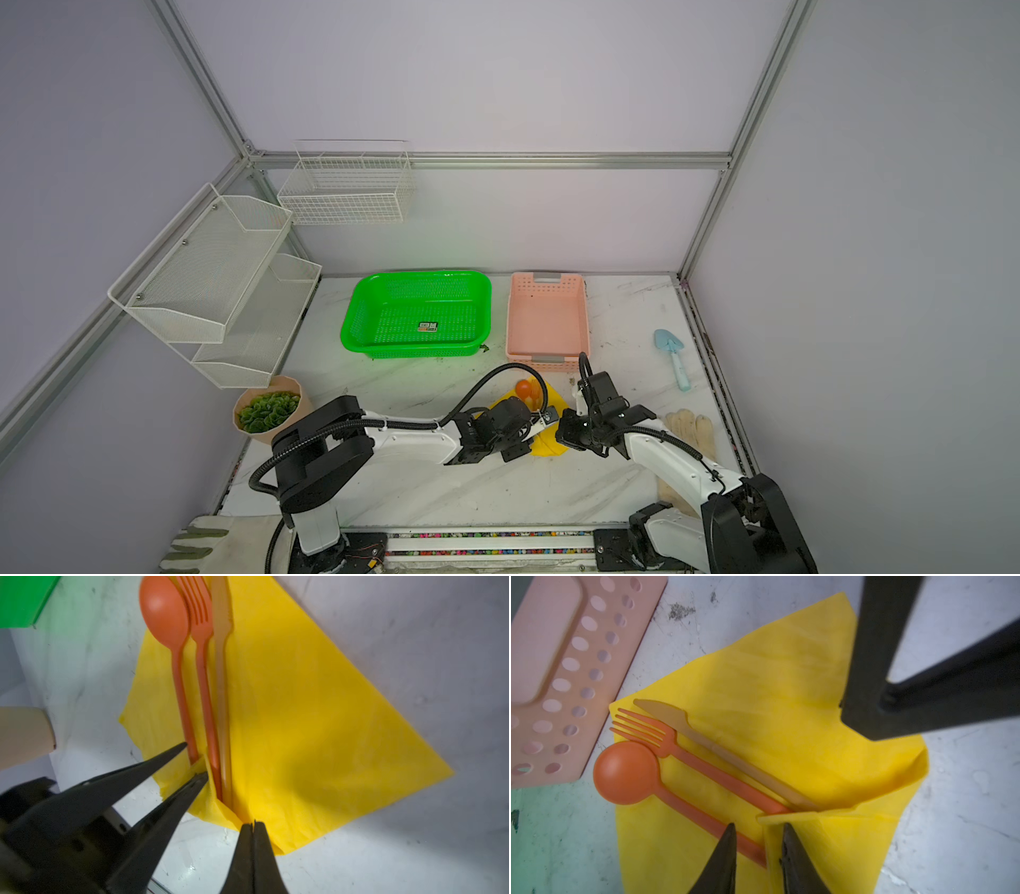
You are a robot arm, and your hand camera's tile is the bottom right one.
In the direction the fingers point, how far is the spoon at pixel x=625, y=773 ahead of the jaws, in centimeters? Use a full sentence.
The fingertips would draw even with the spoon at pixel x=625, y=773 after a forward move of 3.6cm.
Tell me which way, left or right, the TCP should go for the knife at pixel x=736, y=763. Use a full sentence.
The lateral correction needed for the knife at pixel x=736, y=763 is to the left.
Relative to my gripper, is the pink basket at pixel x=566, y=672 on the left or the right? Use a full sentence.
To grasp the pink basket at pixel x=566, y=672, the jaws have to slide left.
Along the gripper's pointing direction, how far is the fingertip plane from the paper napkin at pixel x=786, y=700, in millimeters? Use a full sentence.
The forward offset of the paper napkin at pixel x=786, y=700 from the gripper's fingertips along the gripper's pointing direction is 47mm.
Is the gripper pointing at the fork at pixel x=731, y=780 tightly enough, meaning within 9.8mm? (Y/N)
N
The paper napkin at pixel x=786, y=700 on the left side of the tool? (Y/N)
N
